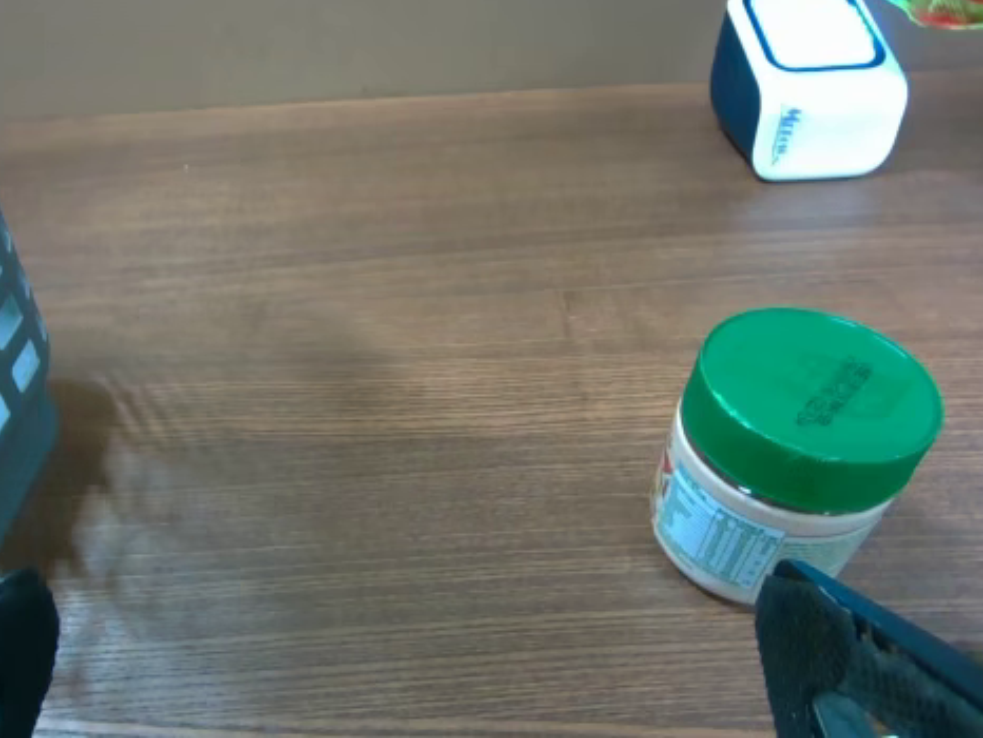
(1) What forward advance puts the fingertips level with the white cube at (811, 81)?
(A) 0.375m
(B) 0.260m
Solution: A
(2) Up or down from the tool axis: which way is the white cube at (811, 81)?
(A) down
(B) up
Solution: B
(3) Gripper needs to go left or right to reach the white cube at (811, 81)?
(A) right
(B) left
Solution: A
